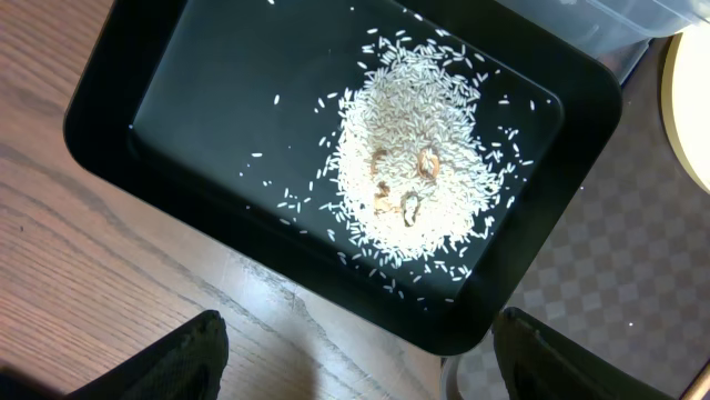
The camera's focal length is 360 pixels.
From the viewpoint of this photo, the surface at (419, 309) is 0.249 m away.
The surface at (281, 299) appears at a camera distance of 0.256 m.
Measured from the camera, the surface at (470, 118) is 0.232 m away.
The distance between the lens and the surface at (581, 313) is 0.248 m.
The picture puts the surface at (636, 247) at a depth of 0.241 m.
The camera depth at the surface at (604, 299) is 0.247 m.
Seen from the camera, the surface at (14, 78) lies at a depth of 0.240 m.
